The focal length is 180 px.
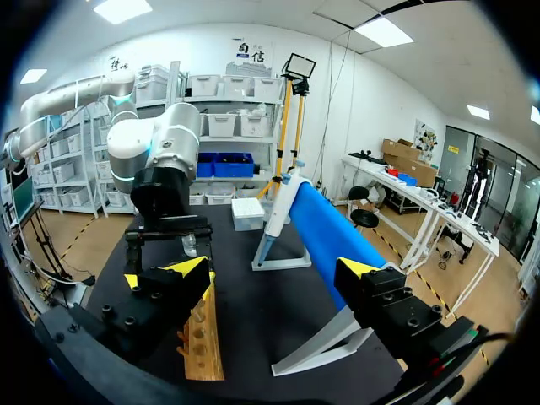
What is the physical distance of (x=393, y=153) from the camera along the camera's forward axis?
2521 mm

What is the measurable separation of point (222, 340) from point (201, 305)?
0.097 metres

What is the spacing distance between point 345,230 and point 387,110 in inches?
138.48

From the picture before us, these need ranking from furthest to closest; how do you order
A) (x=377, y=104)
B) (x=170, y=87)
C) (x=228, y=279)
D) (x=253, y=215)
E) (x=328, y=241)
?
(x=377, y=104), (x=170, y=87), (x=253, y=215), (x=228, y=279), (x=328, y=241)

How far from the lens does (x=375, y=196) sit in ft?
7.937

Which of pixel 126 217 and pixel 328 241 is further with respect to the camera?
pixel 126 217

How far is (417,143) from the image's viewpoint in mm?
2930

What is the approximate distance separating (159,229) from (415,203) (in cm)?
371.7

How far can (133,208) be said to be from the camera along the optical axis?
171.7 centimetres

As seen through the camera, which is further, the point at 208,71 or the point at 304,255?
the point at 208,71

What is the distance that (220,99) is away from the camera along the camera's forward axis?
4.928ft

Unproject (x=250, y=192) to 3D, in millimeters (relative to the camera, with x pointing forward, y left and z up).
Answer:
(2186, 288, 50)

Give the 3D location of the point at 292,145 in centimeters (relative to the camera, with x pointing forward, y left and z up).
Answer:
(237.1, -25.9, 70.5)

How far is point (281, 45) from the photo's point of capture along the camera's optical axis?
178.2 cm

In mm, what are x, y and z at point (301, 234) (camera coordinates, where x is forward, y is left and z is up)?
(261, -42, -57)

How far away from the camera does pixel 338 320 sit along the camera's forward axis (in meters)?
0.133

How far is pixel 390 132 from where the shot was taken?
2.708 metres

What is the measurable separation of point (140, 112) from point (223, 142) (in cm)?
128.2

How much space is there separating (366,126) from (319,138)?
0.985 meters

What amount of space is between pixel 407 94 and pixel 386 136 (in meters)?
1.227

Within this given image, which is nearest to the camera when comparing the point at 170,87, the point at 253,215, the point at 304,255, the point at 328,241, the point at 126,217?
the point at 328,241

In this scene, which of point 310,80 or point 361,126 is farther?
point 361,126

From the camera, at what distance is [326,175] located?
2748 mm
